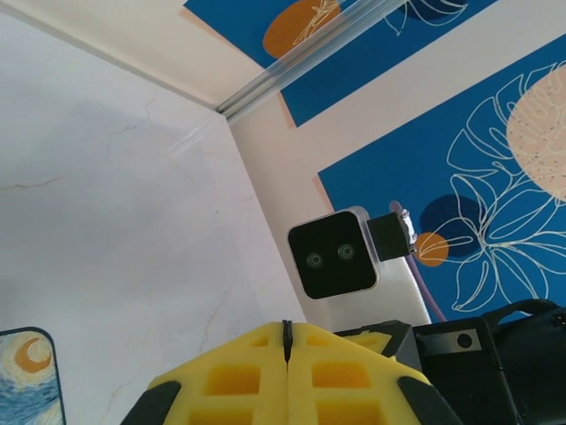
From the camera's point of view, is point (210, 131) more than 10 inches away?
yes
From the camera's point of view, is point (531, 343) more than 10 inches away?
no
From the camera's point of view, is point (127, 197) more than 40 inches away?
no
